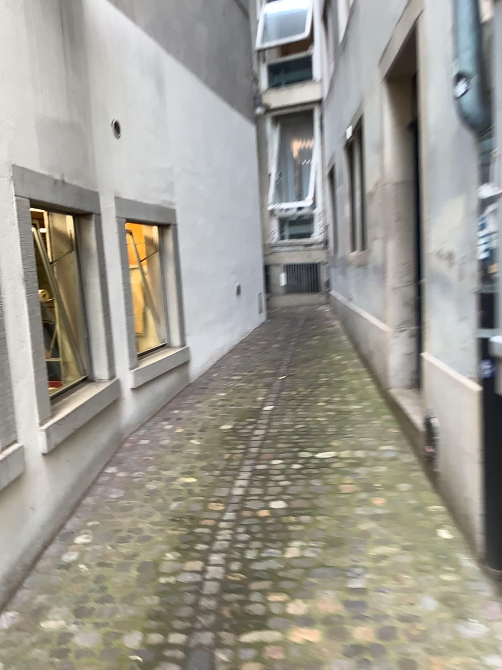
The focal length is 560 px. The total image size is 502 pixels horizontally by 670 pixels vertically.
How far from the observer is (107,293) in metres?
3.98

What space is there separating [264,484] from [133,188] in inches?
100

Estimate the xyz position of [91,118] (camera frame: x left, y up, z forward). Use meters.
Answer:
(1.08, 1.43, 3.81)

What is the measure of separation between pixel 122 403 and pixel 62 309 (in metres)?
0.81

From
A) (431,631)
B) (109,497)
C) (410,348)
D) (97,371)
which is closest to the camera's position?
(431,631)

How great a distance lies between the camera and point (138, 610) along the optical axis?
92.5 inches

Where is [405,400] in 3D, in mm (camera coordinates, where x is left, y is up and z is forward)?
(-1038, -486, 3725)

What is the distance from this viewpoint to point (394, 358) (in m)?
4.05

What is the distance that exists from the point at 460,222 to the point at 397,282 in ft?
5.36

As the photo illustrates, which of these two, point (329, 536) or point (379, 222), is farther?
point (379, 222)

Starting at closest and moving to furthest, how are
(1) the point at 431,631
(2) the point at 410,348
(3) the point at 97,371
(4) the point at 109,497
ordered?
1. (1) the point at 431,631
2. (4) the point at 109,497
3. (2) the point at 410,348
4. (3) the point at 97,371

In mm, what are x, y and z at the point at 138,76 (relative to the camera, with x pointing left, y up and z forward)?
(943, 2131, 4723)

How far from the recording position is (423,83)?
2934 mm

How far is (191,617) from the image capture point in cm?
229

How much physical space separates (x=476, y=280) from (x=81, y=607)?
7.20ft

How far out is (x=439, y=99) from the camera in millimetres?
2709

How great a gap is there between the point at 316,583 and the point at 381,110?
11.0ft

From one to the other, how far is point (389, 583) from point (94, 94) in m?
3.52

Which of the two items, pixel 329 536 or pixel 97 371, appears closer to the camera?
pixel 329 536

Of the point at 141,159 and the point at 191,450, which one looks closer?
the point at 191,450

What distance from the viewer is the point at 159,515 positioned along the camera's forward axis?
306 cm

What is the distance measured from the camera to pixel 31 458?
2689 mm

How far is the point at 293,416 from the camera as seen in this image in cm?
443
